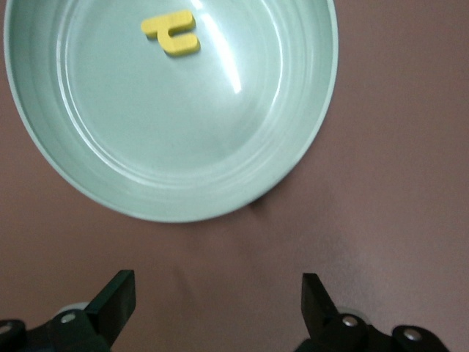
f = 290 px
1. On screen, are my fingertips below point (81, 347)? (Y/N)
N.
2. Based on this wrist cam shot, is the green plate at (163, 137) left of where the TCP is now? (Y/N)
Y
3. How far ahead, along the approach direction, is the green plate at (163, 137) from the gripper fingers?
3.7 cm more.
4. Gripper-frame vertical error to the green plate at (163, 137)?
The gripper should go 8.8 cm up.
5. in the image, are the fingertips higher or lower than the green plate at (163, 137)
In the image, the fingertips appear lower than the green plate at (163, 137).
